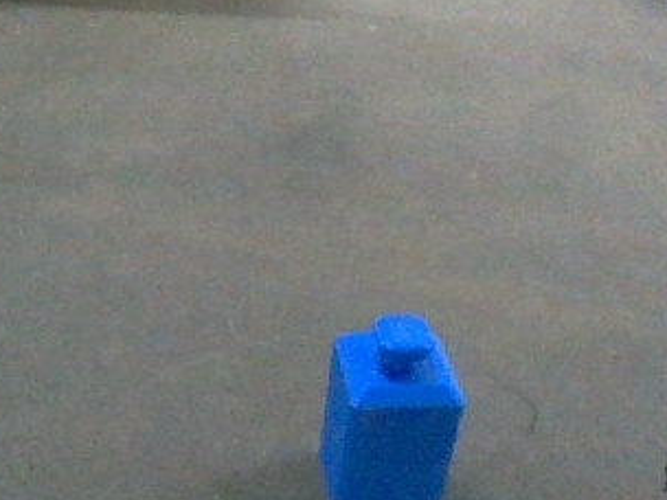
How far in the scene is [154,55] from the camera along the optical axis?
911 millimetres

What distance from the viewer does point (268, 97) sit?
0.83m

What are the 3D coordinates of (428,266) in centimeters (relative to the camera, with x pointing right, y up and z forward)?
(6.0, -1.1, 58.0)

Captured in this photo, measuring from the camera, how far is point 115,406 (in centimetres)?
42.9

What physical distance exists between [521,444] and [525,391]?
4.4cm

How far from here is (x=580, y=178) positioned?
729 mm

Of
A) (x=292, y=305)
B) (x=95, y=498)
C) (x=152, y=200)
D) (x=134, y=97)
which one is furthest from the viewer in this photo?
(x=134, y=97)

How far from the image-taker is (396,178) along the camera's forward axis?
0.70 meters

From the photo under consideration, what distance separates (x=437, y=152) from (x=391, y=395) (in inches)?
16.94

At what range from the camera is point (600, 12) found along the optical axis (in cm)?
120.1

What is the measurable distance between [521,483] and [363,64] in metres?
0.60

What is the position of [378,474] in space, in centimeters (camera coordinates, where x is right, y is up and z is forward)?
(1.7, -9.1, 36.2)

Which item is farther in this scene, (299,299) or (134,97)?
(134,97)

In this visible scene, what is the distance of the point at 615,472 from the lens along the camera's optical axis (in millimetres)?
427

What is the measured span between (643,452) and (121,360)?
0.26 meters

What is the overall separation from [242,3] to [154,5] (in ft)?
0.36

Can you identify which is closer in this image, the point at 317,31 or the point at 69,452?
the point at 69,452

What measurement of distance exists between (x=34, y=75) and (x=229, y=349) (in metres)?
0.48

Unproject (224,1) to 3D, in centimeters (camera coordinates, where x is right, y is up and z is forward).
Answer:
(-13.7, 31.3, 111.1)

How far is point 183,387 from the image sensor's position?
1.470 feet

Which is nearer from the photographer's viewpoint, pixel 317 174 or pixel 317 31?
pixel 317 174

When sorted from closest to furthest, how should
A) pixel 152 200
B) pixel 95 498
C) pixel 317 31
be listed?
pixel 95 498 → pixel 152 200 → pixel 317 31

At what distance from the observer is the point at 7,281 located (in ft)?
1.70
